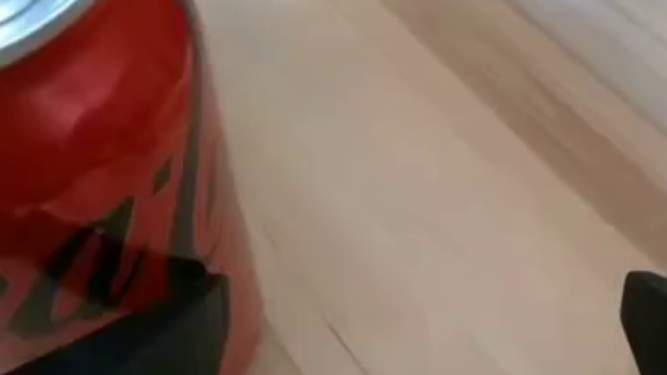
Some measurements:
1. Describe the move, relative to the hand, that would put the fingertips at the can at 11,180. Measure in inches. Answer in a sentence.
In the end effector's own frame, reaching the can at 11,180 takes a move of 2.1 inches left, 1.3 inches up and 1.3 inches back.
